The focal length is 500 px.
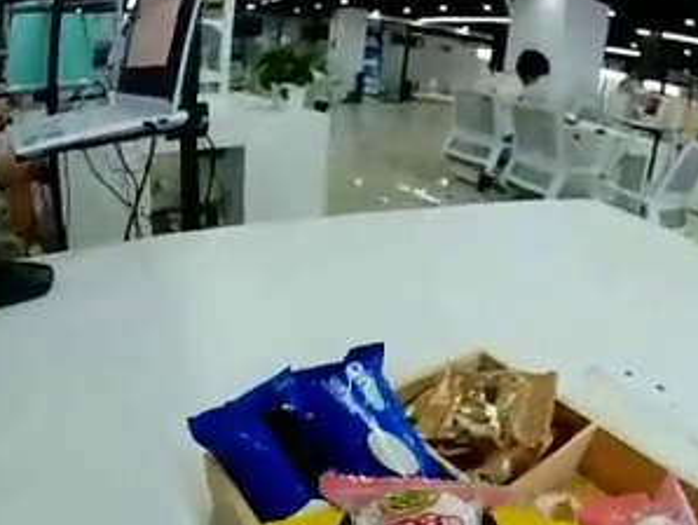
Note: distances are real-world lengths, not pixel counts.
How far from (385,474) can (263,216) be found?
76.56 inches

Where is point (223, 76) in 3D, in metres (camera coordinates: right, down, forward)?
(-0.901, -1.295, 3.215)

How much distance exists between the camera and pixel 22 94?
1.270m

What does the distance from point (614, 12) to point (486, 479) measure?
594.7 cm

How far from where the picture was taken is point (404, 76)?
4821 mm

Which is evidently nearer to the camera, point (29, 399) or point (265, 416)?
point (265, 416)

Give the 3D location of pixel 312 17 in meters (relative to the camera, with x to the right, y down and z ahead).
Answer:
(-0.486, -2.790, 5.159)

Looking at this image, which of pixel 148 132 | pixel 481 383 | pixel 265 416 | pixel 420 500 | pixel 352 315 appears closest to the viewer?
pixel 420 500

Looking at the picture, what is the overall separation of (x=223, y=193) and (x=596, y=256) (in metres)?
1.789

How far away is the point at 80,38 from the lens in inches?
53.68

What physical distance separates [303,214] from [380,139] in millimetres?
2712

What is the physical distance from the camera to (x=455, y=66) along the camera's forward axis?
15.492 ft

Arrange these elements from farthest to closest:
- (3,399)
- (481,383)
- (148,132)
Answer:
(148,132)
(3,399)
(481,383)

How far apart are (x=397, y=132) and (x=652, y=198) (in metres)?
3.042

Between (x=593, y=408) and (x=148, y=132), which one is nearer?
(x=593, y=408)

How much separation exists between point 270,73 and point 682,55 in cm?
476.6

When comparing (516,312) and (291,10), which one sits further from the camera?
(291,10)

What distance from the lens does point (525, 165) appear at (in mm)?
2743

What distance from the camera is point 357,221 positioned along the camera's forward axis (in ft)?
2.370

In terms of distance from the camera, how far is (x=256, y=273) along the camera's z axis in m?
0.535

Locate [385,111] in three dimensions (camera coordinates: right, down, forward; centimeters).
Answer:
(34.1, -154.1, 486.5)

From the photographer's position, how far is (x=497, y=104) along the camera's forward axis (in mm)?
2861

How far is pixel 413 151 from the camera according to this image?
14.690 feet
